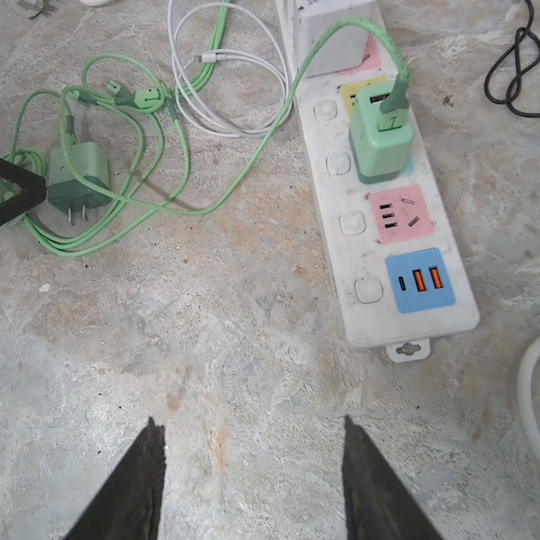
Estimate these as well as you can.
With the camera's rightward direction counted as positive, is the sideways correction the gripper needs to line up with the green plug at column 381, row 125 positive or negative?
Positive.
Does the white power strip fall inside the left half of the frame?
No.
If this photo were flipped top to bottom, which half would the white power strip appear in, right or left?
Right.
Which side edge, left or right, would the green plug leave the frame through if it took the shortest horizontal path out?
Right.
